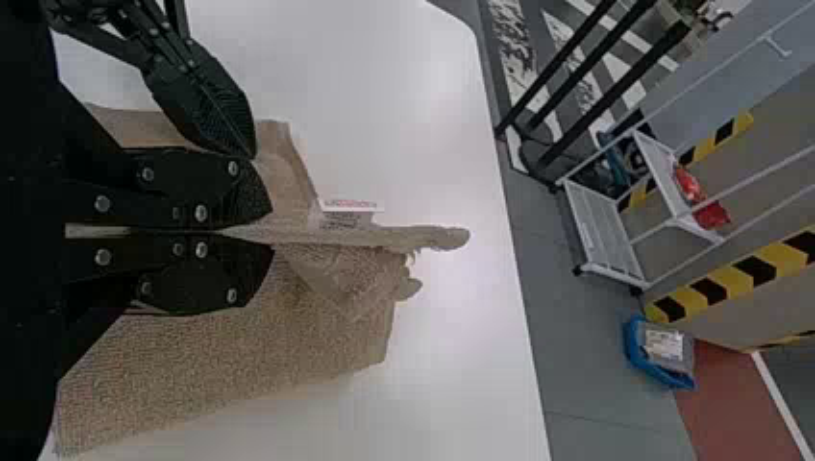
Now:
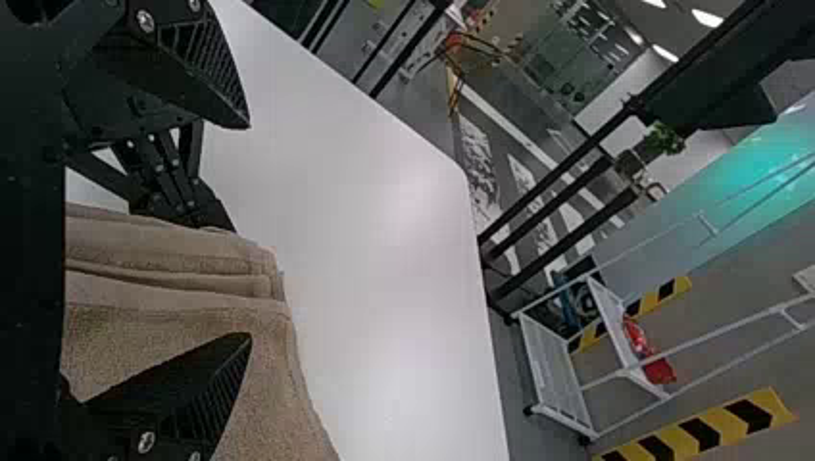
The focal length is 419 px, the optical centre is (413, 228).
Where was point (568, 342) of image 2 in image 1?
[617, 202]
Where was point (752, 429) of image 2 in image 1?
[811, 259]
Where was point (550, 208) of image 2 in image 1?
[591, 61]
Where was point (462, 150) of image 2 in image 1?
[489, 15]
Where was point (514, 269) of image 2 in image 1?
[556, 136]
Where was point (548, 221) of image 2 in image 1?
[592, 79]
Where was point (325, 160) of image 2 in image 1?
[315, 37]
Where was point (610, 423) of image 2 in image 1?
[662, 272]
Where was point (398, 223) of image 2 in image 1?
[399, 90]
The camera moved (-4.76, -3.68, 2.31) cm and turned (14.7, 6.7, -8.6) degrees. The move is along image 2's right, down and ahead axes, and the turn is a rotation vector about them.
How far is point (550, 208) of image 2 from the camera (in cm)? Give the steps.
In image 1: (591, 61)
Lens distortion: small
Corrected for the turn = (591, 61) rotated by (-14.7, -6.7, 8.6) degrees = (540, 202)
Disparity in x = 540 - 550 = -10 px
Pixels from centre = 540 - 413 = 127 px
Depth = (focal length * move right - pixels from centre * move ahead) / disparity = (419 * (-4.76) - 127 * 2.31) / (-10) = (-1994.44 - 293.37) / (-10) = -2287.81 / (-10) = 228.8 cm
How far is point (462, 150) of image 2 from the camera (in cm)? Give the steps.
In image 1: (489, 15)
Lens distortion: small
Corrected for the turn = (489, 15) rotated by (-14.7, -6.7, 8.6) degrees = (455, 148)
Disparity in x = 455 - 462 = -7 px, too small to triangulate
Depth ~ 349.1 cm
